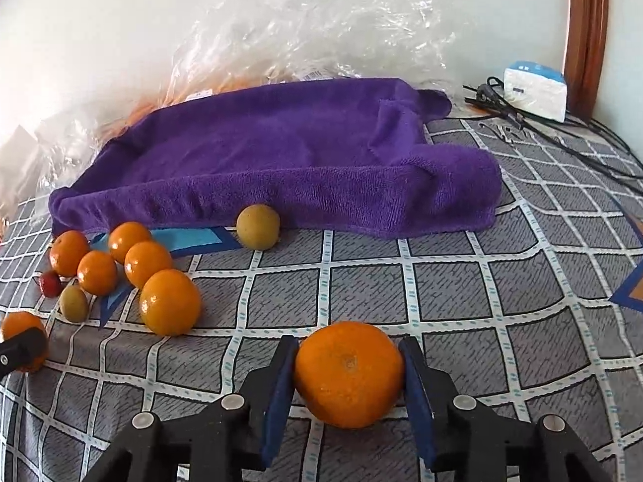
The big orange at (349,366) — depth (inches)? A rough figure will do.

approximately 4 inches

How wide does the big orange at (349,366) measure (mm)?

approximately 35 millimetres

